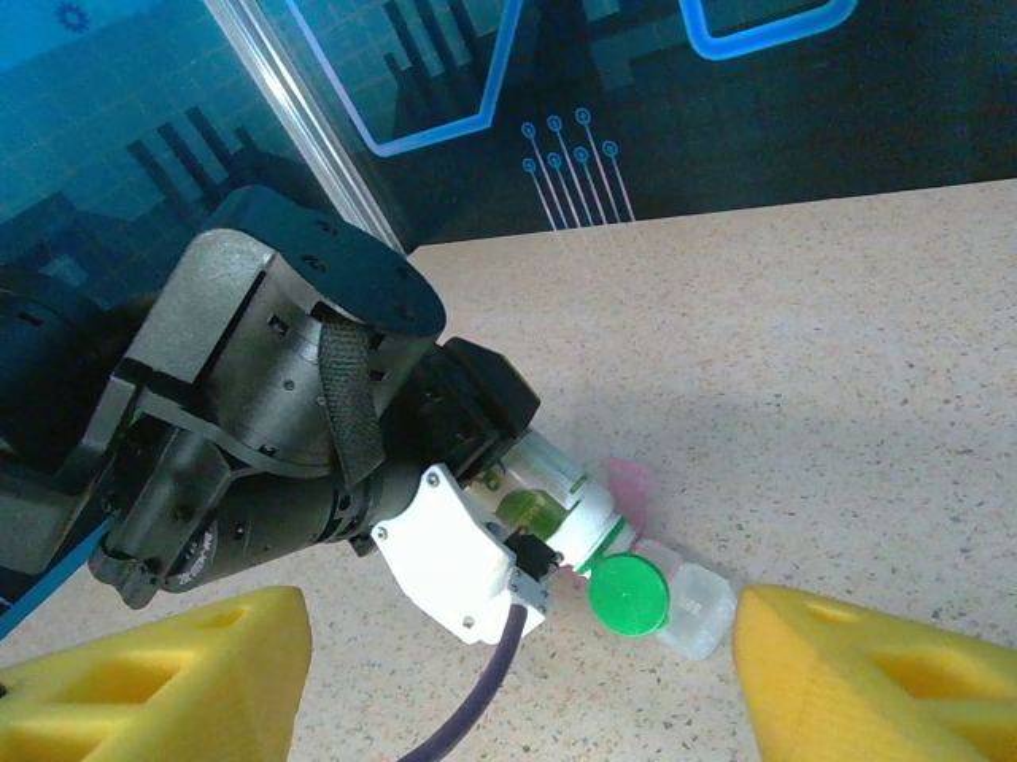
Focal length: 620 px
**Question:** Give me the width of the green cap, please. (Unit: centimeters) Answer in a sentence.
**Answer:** The span of the green cap from edge to edge is 3.6 cm.

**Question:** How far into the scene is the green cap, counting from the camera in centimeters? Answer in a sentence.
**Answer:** The distance from the camera to the green cap comes out to 28.3 cm.

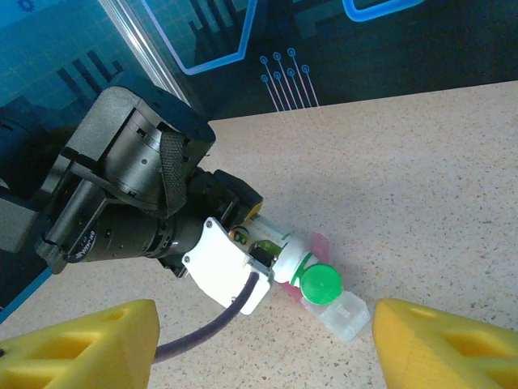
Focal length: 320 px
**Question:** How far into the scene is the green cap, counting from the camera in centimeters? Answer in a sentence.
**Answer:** The distance from the camera to the green cap comes out to 29.5 cm.

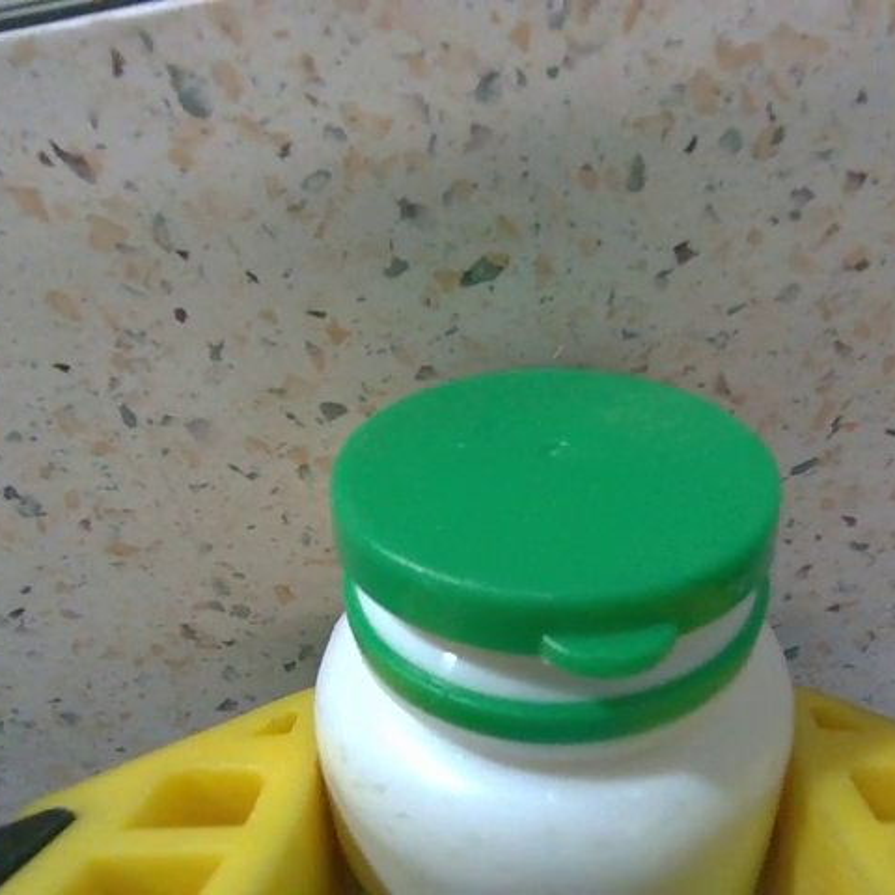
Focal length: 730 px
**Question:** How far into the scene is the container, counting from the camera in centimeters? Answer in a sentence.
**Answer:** The distance from the camera to the container comes out to 5.8 cm.

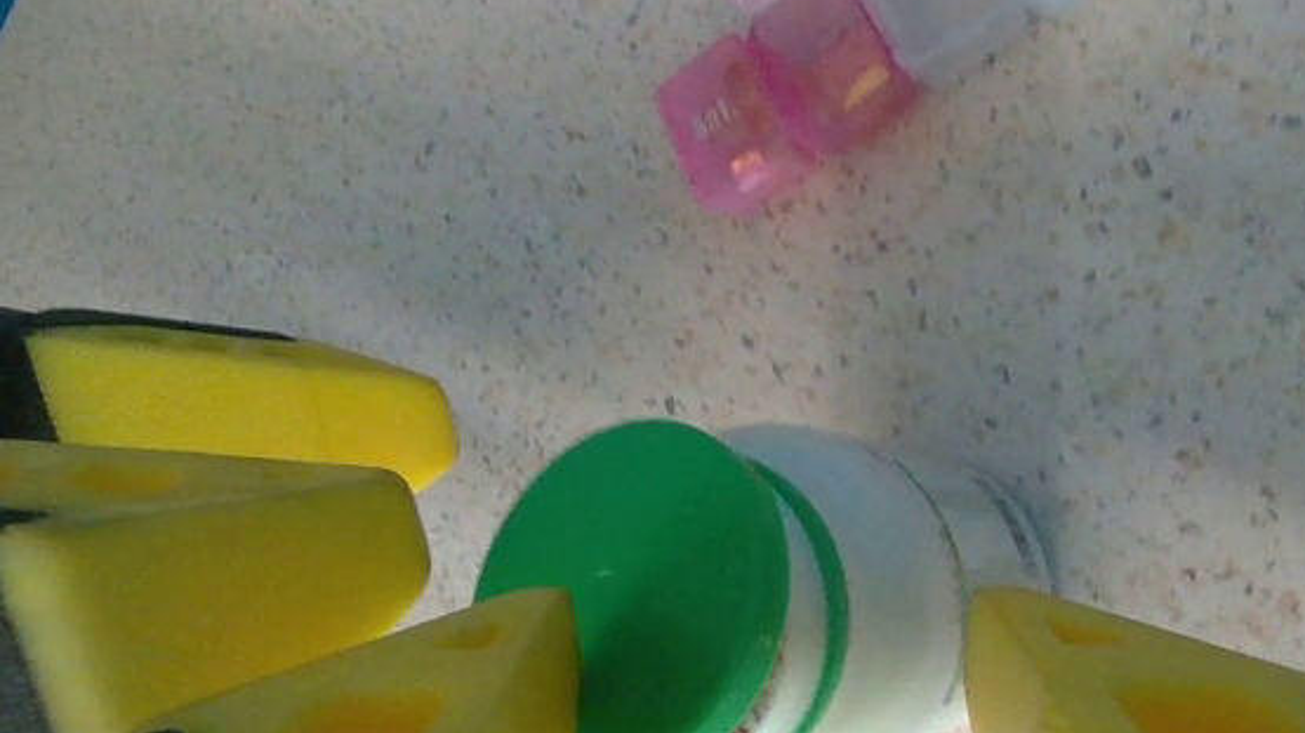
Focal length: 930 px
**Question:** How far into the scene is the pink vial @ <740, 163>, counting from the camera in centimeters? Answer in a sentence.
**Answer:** The distance from the camera to the pink vial @ <740, 163> comes out to 21.5 cm.

